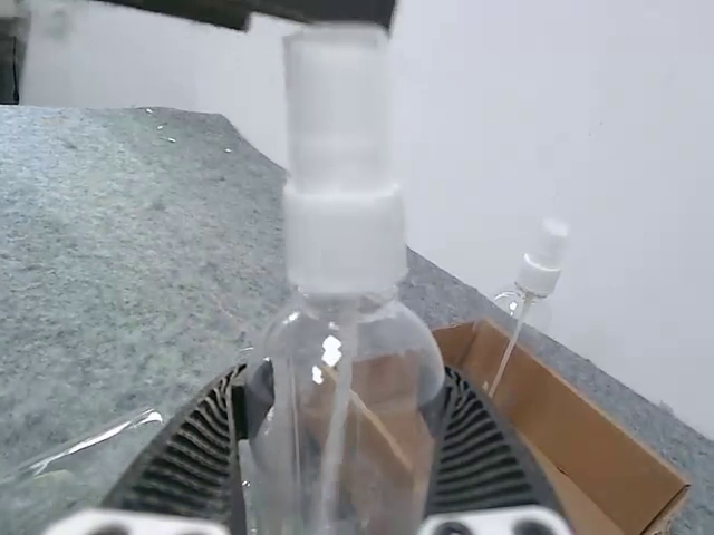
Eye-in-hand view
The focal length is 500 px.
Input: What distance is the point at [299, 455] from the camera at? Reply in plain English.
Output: The point at [299, 455] appears at a camera distance of 3.9 in.
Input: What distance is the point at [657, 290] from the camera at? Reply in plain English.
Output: The point at [657, 290] appears at a camera distance of 18.8 in.
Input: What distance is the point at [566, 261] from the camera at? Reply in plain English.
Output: The point at [566, 261] appears at a camera distance of 20.8 in.
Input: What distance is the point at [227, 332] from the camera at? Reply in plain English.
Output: The point at [227, 332] appears at a camera distance of 15.4 in.
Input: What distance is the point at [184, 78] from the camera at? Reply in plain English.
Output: The point at [184, 78] appears at a camera distance of 35.6 in.
